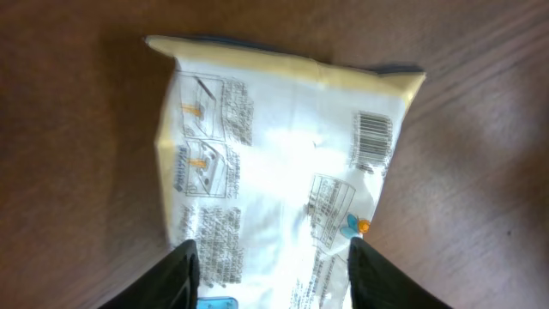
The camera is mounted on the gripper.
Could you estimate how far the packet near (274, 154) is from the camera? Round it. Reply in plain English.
About 13cm.
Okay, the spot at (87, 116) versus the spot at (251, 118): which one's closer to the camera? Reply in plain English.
Going with the spot at (251, 118).
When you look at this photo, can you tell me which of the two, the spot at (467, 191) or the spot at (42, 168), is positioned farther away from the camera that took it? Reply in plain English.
That's the spot at (467, 191).
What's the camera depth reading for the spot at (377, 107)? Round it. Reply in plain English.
That's 13cm.
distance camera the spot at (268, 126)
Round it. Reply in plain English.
About 12cm.
